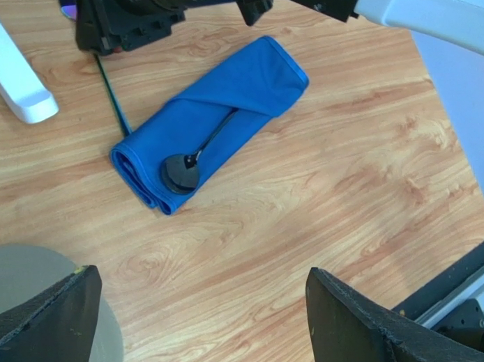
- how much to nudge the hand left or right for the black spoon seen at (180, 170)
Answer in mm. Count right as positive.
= -25
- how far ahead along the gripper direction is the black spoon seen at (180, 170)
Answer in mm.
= 229
